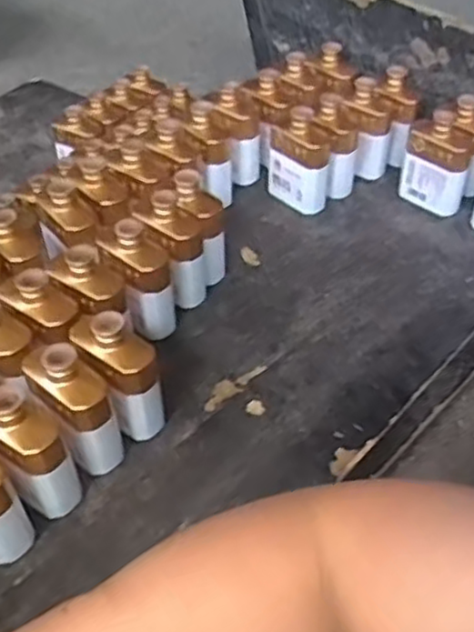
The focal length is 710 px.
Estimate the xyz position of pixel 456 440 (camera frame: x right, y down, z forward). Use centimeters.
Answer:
(40.9, 23.3, 127.1)

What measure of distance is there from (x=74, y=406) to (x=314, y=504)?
21.38 inches

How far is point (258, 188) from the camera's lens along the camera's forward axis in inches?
53.45

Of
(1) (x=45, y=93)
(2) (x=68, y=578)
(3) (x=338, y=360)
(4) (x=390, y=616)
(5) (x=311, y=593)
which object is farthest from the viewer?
(1) (x=45, y=93)

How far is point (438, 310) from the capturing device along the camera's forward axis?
1.109 metres

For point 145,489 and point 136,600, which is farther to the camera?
point 145,489

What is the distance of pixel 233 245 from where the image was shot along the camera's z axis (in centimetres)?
122.0

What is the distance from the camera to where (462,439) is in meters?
1.282

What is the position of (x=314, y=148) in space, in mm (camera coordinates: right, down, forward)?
(136, -285, 1232)

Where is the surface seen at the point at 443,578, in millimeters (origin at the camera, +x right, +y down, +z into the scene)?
(73, 93, 237)

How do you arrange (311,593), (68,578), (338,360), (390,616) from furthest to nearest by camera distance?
(338,360) → (68,578) → (311,593) → (390,616)

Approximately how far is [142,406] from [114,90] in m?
1.015

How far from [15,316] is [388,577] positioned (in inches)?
28.58

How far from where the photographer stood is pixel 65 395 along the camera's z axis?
2.653ft

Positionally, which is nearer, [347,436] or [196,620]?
[196,620]

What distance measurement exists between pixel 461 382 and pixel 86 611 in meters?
1.099

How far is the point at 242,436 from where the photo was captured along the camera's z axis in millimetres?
942

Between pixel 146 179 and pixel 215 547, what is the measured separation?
35.28 inches

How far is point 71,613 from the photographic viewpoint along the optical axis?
0.278 metres

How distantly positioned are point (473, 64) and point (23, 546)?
3.374ft

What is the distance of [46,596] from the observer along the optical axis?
2.582 ft

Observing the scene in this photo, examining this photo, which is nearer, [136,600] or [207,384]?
[136,600]

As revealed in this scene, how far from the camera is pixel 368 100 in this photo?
1330mm
